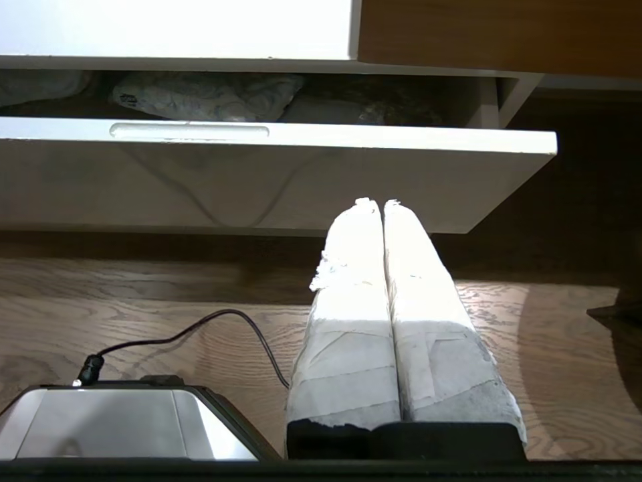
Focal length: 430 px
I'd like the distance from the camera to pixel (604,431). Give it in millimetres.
around 853 mm

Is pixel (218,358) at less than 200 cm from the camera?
yes

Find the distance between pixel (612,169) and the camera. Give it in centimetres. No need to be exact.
around 98 cm

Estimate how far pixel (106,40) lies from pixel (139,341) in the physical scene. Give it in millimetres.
around 691 mm

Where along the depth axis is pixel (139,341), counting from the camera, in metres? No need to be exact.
around 0.90 m

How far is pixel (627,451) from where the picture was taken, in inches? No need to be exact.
around 33 in

